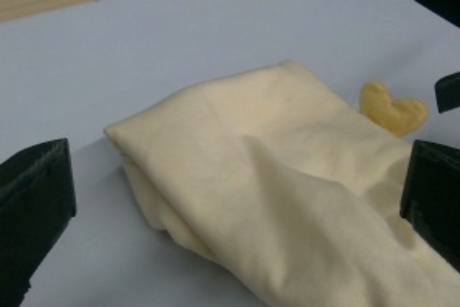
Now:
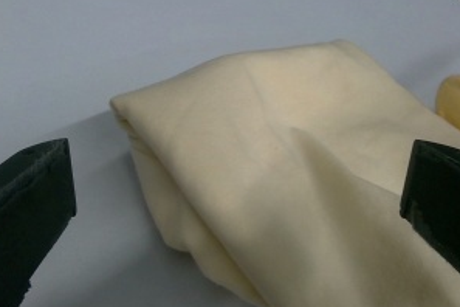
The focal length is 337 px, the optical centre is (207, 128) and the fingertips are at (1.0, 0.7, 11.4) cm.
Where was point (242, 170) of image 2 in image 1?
[198, 170]
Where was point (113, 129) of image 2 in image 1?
[109, 150]
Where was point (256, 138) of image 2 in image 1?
[210, 146]
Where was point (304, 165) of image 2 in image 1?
[250, 162]
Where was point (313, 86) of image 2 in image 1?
[260, 101]
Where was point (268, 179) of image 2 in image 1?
[219, 174]
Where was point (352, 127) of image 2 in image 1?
[291, 130]
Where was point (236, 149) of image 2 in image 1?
[194, 155]
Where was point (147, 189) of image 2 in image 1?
[136, 190]
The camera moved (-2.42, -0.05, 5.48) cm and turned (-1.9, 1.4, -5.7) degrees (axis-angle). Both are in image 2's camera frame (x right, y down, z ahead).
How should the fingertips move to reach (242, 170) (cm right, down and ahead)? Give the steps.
In image 1: (198, 170)
Lens distortion: small
With the camera's turn undone = (198, 170) rotated by (1.9, -1.4, 5.7) degrees = (186, 157)
Shift in x = 186 - 242 = -56 px
Pixels from centre = 186 - 207 = -21 px
Depth = (focal length × move right - pixels from centre × move ahead) / shift = (337 × (-2.42) - (-21) × 5.48) / (-56) = (-815.54 - (-115.08)) / (-56) = -700.46 / (-56) = 12.5 cm
Right of the camera = (x - centre x) × depth / focal length = (242 - 207) × 12.5 / 337 = 1.3 cm
Down from the camera = (y - centre y) × depth / focal length = (170 - 128) × 12.5 / 337 = 1.6 cm
Offset = (right, down, depth) - fingertips = (1.3, 1.6, 12.5) - (1.0, 0.7, 11.4) = (0.3, 0.9, 1.1) cm
If I closed now, would that point be between the fingertips? maybe
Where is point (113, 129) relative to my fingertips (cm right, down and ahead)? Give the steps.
In image 1: (109, 150)
Lens distortion: small
With the camera's turn undone = (109, 150) rotated by (1.9, -1.4, 5.7) degrees = (99, 129)
Shift in x = 99 - 113 = -14 px
Pixels from centre = 99 - 207 = -108 px
Depth = (focal length × move right - pixels from centre × move ahead) / shift = (337 × (-2.42) - (-108) × 5.48) / (-14) = (-815.54 - (-591.84)) / (-14) = -223.7 / (-14) = 16.0 cm
Right of the camera = (x - centre x) × depth / focal length = (113 - 207) × 16.0 / 337 = -4.5 cm
Down from the camera = (y - centre y) × depth / focal length = (129 - 128) × 16.0 / 337 = 0.0 cm
Offset = (right, down, depth) - fingertips = (-4.5, 0.0, 16.0) - (1.0, 0.7, 11.4) = (-5.5, -0.7, 4.6) cm
If I closed now, would that point be between the fingertips? no
